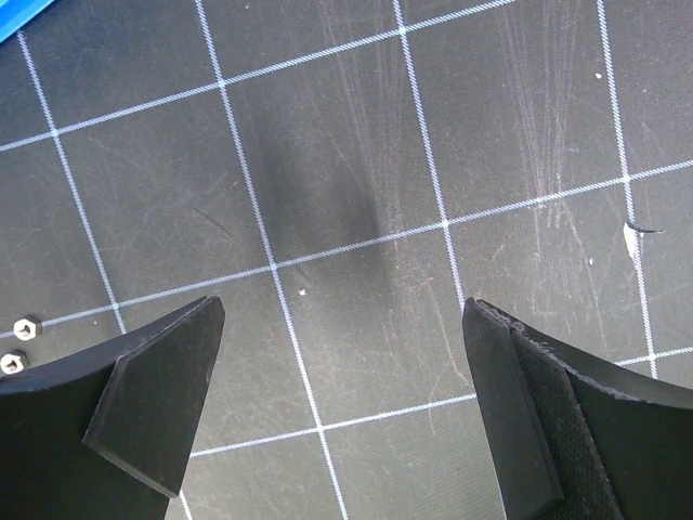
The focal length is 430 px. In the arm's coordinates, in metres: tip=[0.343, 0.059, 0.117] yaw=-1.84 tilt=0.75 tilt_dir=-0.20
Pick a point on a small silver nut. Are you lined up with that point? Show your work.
Small silver nut: pixel (27, 327)
Where the gripper would land if it went straight down: (355, 268)
Gap right in the image ~ -0.208 m
Gap up in the image ~ -0.041 m
Image right, in the arm's axes = (cos(yaw), sin(yaw)) = (cos(-1.84), sin(-1.84)) = (-0.266, -0.964)
Image up, in the arm's axes = (-sin(yaw), cos(yaw)) = (0.964, -0.266)
Move = gap right * image right + gap up * image up = -0.208 * (-0.266, -0.964) + (-0.041) * (0.964, -0.266) = (0.016, 0.211) m
Target = tip + move = (0.343, 0.059) + (0.016, 0.211) = (0.359, 0.270) m
Distance to move = sqrt(0.016**2 + 0.211**2) = 0.212 m
Lined up (within 0.02 m)? 0.212 >= 0.02, so no
